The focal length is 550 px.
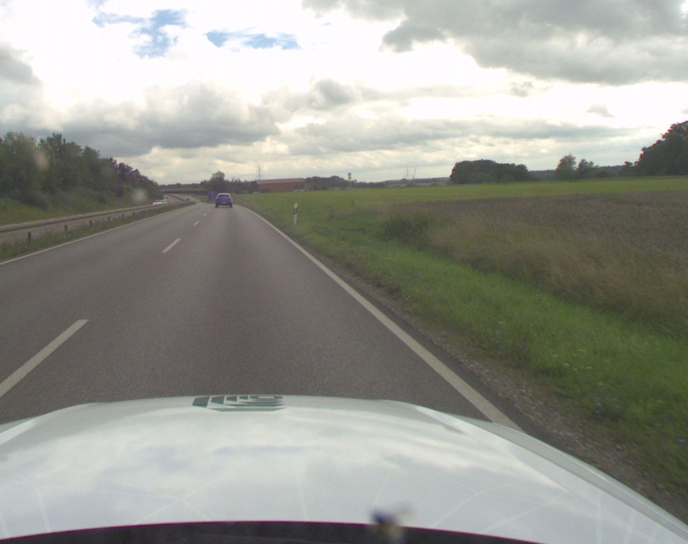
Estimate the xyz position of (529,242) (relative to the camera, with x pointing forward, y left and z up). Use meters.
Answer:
(11.62, -3.38, 0.64)

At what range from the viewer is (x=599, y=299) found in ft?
30.3

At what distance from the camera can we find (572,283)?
390 inches

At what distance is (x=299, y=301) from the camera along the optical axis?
7715 mm

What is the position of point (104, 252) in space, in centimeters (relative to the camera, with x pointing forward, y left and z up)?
(1381, 642, 44)

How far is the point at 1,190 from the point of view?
1960 inches

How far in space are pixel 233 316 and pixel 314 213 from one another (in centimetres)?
2858

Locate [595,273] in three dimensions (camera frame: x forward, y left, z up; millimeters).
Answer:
(9507, -3665, 65)

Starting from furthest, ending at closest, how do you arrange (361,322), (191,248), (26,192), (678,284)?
(26,192) → (191,248) → (678,284) → (361,322)

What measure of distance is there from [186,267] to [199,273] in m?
0.85

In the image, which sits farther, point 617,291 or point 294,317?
point 617,291

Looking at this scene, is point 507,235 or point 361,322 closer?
point 361,322

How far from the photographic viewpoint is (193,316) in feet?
22.0

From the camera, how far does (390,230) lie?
1946 cm

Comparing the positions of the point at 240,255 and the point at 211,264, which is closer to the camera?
the point at 211,264

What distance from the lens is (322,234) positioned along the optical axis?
17.6 metres

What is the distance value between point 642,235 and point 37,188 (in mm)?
61870

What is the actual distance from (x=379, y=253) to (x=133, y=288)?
5987mm

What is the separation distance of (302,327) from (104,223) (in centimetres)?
2251

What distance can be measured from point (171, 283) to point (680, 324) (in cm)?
698

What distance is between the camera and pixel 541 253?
11.2 metres

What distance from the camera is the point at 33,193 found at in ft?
174

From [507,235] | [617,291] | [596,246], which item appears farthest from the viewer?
[507,235]
